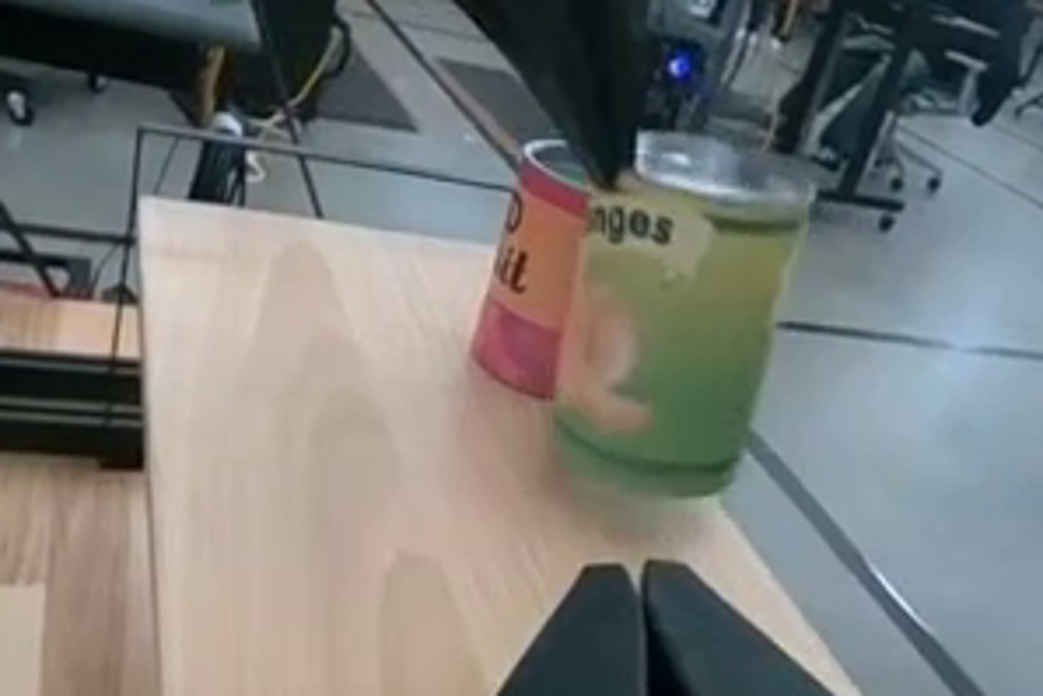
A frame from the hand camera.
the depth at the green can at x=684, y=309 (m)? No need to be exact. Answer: 0.34
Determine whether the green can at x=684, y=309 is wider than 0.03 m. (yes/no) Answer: yes
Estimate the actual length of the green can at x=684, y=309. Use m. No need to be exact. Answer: 0.10
